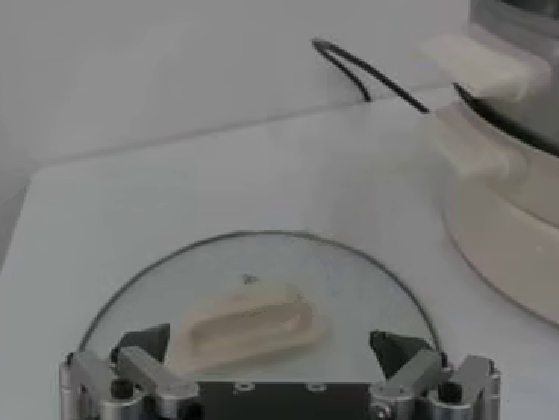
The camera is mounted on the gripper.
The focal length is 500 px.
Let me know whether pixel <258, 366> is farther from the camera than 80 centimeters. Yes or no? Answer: No
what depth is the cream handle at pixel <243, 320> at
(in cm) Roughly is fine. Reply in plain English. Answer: In camera coordinates, the cream handle at pixel <243, 320> has a depth of 34 centimeters.
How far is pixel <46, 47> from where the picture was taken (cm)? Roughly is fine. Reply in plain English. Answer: The z-distance from the camera to pixel <46, 47> is 55 centimeters.
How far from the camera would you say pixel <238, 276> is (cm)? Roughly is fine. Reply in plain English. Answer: The estimated depth of pixel <238, 276> from the camera is 44 centimeters.
